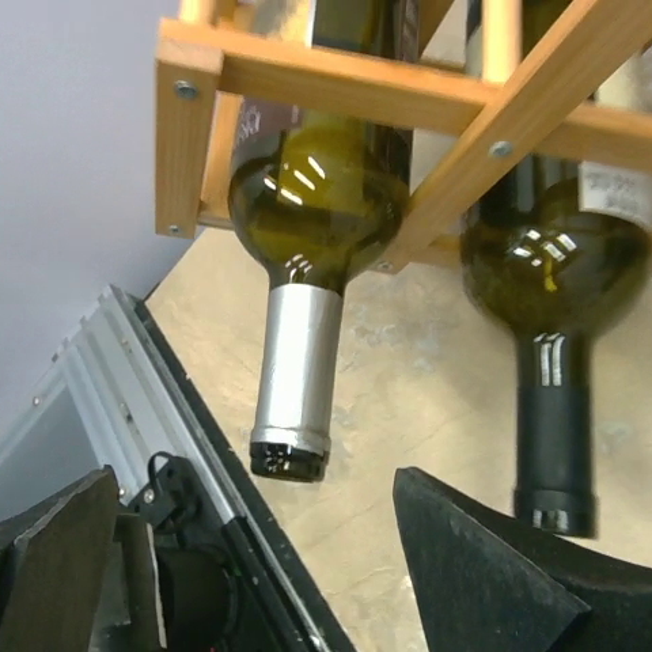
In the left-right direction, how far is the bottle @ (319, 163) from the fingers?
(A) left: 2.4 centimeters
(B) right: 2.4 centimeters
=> (B) right: 2.4 centimeters
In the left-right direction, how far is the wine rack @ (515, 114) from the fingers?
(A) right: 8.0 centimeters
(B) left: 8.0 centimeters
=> (A) right: 8.0 centimeters
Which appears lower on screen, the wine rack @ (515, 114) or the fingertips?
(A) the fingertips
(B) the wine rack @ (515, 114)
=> (A) the fingertips
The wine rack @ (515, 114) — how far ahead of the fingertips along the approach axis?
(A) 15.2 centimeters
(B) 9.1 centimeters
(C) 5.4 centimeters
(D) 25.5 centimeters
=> (B) 9.1 centimeters
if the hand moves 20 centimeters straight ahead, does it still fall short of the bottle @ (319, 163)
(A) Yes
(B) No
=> (B) No
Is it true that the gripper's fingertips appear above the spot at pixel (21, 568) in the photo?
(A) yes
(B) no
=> (A) yes
